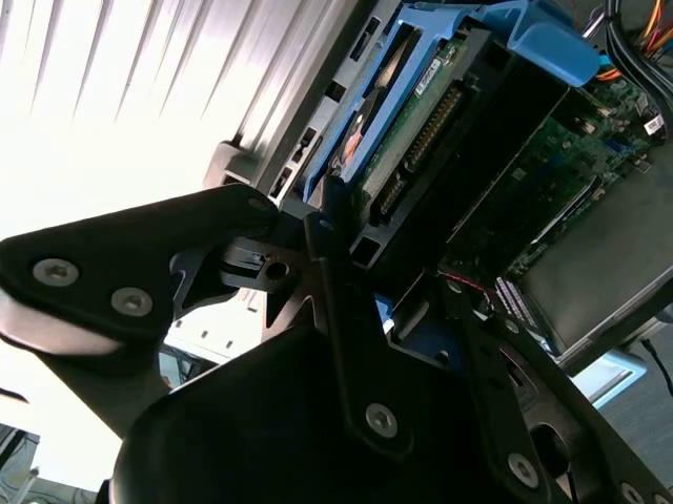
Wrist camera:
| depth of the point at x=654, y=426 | 218 centimetres |
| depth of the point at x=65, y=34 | 40 centimetres |
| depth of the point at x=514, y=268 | 53 centimetres |
